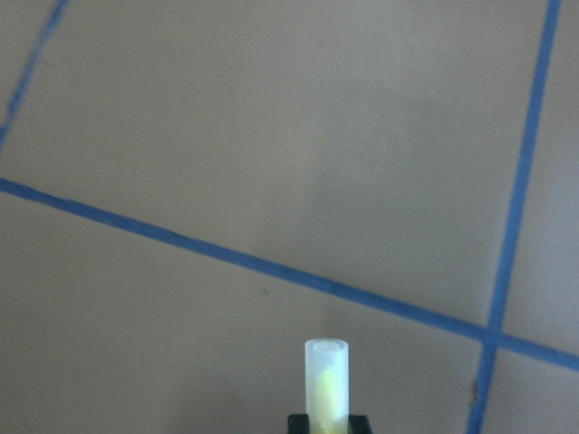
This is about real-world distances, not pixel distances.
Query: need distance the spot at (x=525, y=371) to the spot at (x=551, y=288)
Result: 6.0 centimetres
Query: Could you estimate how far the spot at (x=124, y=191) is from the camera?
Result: 32.5 centimetres
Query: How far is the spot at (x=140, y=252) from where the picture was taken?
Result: 31.3 centimetres
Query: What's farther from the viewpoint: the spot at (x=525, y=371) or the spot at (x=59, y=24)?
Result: The spot at (x=59, y=24)
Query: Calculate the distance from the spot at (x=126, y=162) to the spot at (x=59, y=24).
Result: 14.6 centimetres
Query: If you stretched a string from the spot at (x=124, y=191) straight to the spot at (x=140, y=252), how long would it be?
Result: 5.1 centimetres
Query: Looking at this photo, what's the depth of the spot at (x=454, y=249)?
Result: 30.2 centimetres
